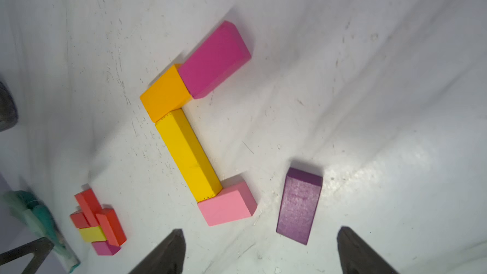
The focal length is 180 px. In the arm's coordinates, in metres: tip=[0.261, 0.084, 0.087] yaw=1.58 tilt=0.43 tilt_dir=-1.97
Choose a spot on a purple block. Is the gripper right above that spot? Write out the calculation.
Purple block: pixel (303, 184)
Where the gripper would land: (290, 178)
Offset right in the image ≈ 0.011 m
Offset up in the image ≈ -0.002 m
Image right, in the arm's axes = (cos(yaw), sin(yaw)) = (cos(1.58), sin(1.58)) = (-0.009, 1.000)
Image up, in the arm's axes = (-sin(yaw), cos(yaw)) = (-1.000, -0.009)
Move = offset right · image right + offset up · image up = 0.011 · (-0.009, 1.000) + (-0.002) · (-1.000, -0.009) = (0.002, 0.011) m
Target = tip + move = (0.261, 0.084) + (0.002, 0.011) = (0.263, 0.095) m
Distance to move = √(0.002² + 0.011²) = 0.011 m
Lined up (within 0.02 m)? 0.011 < 0.02, so yes
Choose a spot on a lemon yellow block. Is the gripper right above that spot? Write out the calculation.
Lemon yellow block: pixel (173, 127)
Where the gripper would land: (290, 178)
Offset right in the image ≈ -0.117 m
Offset up in the image ≈ 0.029 m
Image right, in the arm's axes = (cos(yaw), sin(yaw)) = (cos(1.58), sin(1.58)) = (-0.009, 1.000)
Image up, in the arm's axes = (-sin(yaw), cos(yaw)) = (-1.000, -0.009)
Move = offset right · image right + offset up · image up = -0.117 · (-0.009, 1.000) + 0.029 · (-1.000, -0.009) = (-0.028, -0.117) m
Target = tip + move = (0.261, 0.084) + (-0.028, -0.117) = (0.233, -0.033) m
Distance to move = √((-0.028)² + (-0.117)²) = 0.120 m
Lined up (within 0.02 m)? 0.120 ≥ 0.02, so no
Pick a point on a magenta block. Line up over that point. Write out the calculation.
Magenta block: pixel (221, 55)
Where the gripper would land: (290, 178)
Offset right in the image ≈ -0.057 m
Offset up in the image ≈ 0.089 m
Image right, in the arm's axes = (cos(yaw), sin(yaw)) = (cos(1.58), sin(1.58)) = (-0.009, 1.000)
Image up, in the arm's axes = (-sin(yaw), cos(yaw)) = (-1.000, -0.009)
Move = offset right · image right + offset up · image up = -0.057 · (-0.009, 1.000) + 0.089 · (-1.000, -0.009) = (-0.088, -0.058) m
Target = tip + move = (0.261, 0.084) + (-0.088, -0.058) = (0.173, 0.026) m
Distance to move = √((-0.088)² + (-0.058)²) = 0.105 m
Lined up to begin with (within 0.02 m)? 0.105 ≥ 0.02, so no
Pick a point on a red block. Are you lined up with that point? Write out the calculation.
Red block: pixel (110, 224)
Where the gripper would land: (290, 178)
Offset right in the image ≈ -0.292 m
Offset up in the image ≈ -0.145 m
Image right, in the arm's axes = (cos(yaw), sin(yaw)) = (cos(1.58), sin(1.58)) = (-0.009, 1.000)
Image up, in the arm's axes = (-sin(yaw), cos(yaw)) = (-1.000, -0.009)
Move = offset right · image right + offset up · image up = -0.292 · (-0.009, 1.000) + (-0.145) · (-1.000, -0.009) = (0.148, -0.291) m
Target = tip + move = (0.261, 0.084) + (0.148, -0.291) = (0.409, -0.207) m
Distance to move = √(0.148² + (-0.291)²) = 0.326 m
Lined up (within 0.02 m)? 0.326 ≥ 0.02, so no
